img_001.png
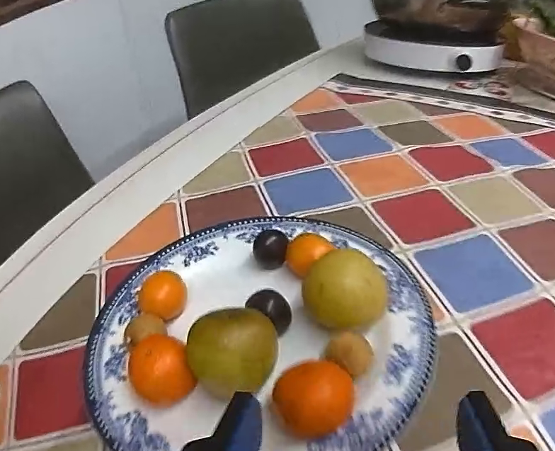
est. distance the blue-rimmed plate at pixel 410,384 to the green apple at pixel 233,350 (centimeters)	9.3
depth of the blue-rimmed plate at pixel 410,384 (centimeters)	20.8
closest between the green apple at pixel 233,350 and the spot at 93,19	green apple at pixel 233,350
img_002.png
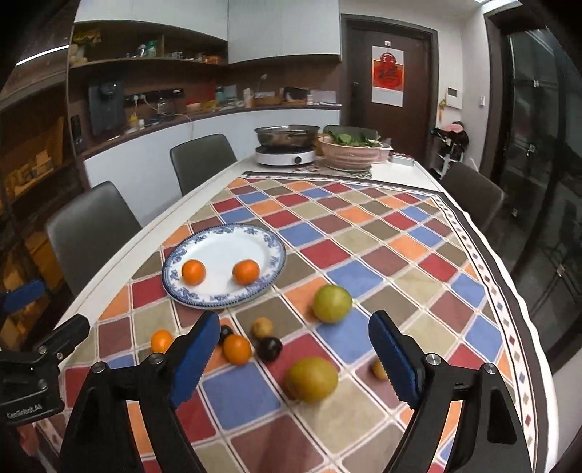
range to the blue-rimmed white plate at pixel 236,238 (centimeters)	42.8
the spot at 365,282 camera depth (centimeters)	33.3
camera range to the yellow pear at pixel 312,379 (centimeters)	17.7
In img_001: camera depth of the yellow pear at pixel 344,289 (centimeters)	23.2
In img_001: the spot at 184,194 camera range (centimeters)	42.2
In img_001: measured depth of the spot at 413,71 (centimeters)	68.2
